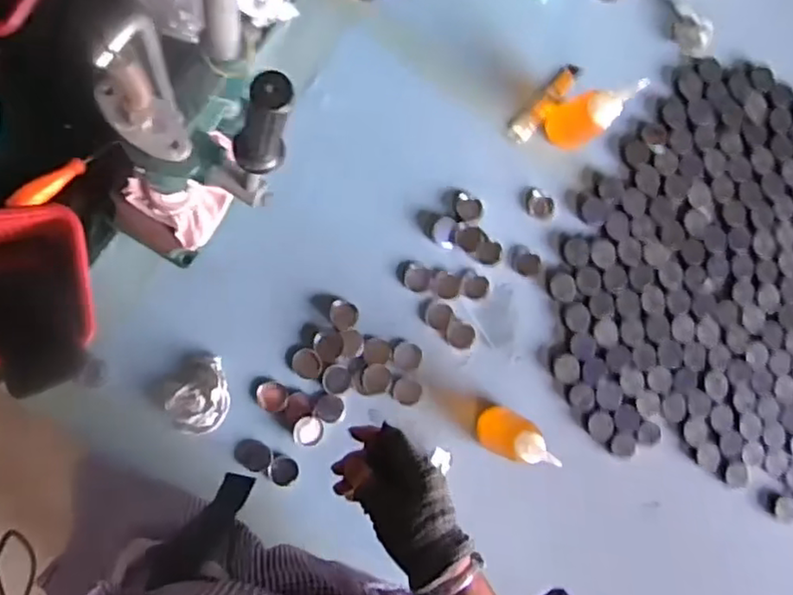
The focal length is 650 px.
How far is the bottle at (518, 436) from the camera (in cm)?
72.7
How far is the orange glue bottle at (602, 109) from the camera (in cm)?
74.0
